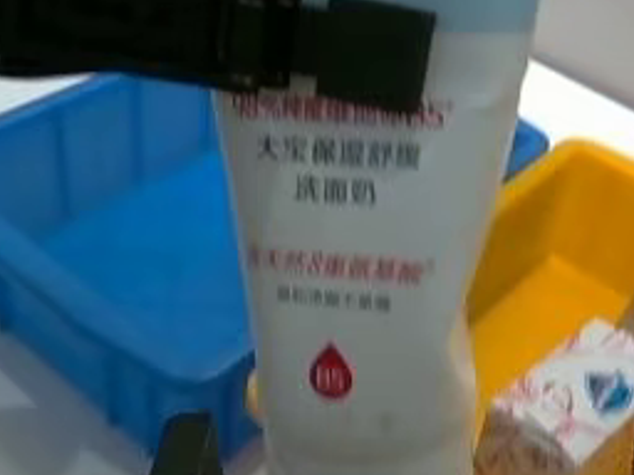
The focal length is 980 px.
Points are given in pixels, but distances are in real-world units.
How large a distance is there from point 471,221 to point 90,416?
0.269 metres

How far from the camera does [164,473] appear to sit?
162mm

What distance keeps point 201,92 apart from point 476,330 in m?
0.191

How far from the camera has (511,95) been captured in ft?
0.591

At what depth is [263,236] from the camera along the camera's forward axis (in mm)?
190

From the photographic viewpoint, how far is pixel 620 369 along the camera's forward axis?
306 mm

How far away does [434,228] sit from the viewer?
0.603 ft

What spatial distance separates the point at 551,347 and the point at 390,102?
322 mm

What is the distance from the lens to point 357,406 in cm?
19.8

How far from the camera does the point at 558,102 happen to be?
2.109 feet

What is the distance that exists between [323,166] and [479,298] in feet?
0.976

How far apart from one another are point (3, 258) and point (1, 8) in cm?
23.0

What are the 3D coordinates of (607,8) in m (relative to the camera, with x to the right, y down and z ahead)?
(0.189, -0.148, 0.632)

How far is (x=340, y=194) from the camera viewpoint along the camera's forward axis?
18.2 cm

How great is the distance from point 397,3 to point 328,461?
96mm

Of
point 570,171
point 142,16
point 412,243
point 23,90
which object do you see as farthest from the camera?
point 23,90

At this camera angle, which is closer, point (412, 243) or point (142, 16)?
point (142, 16)

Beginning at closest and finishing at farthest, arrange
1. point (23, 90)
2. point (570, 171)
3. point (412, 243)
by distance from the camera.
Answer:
1. point (412, 243)
2. point (570, 171)
3. point (23, 90)

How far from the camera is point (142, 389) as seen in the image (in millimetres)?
369

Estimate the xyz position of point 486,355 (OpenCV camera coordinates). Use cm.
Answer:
(8.1, 5.6, 45.6)

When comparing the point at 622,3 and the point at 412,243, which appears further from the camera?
the point at 622,3

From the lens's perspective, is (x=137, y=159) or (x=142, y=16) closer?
(x=142, y=16)

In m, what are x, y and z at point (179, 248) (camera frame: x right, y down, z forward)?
(-0.068, 0.006, 0.500)
